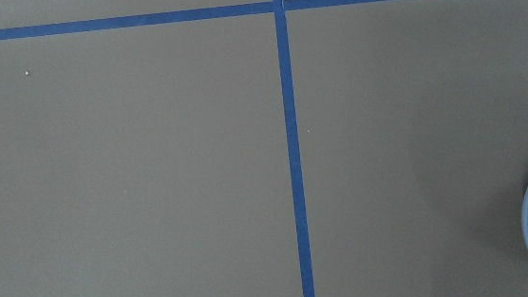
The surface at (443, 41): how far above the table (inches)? around 0.0 inches
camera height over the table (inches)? around 15.1 inches
